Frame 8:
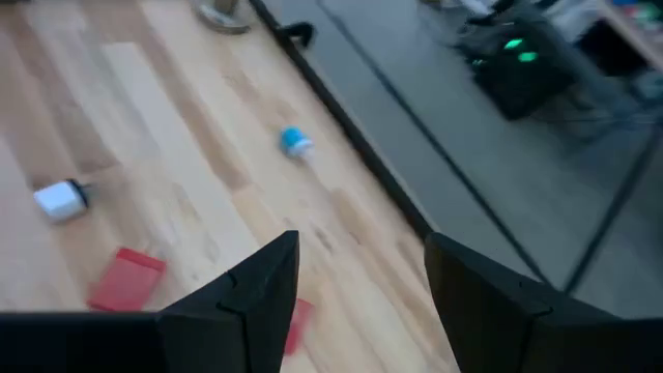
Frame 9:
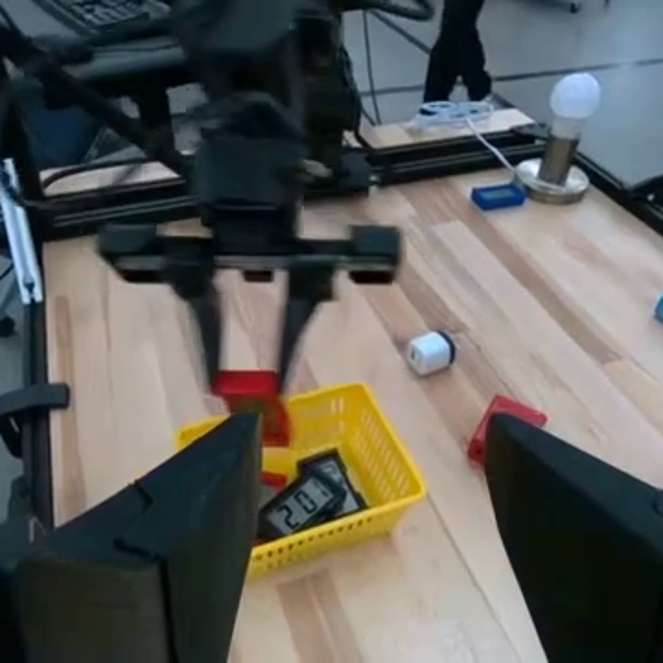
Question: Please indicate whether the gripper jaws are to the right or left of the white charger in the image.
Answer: Left.

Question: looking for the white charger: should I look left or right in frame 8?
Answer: Left.

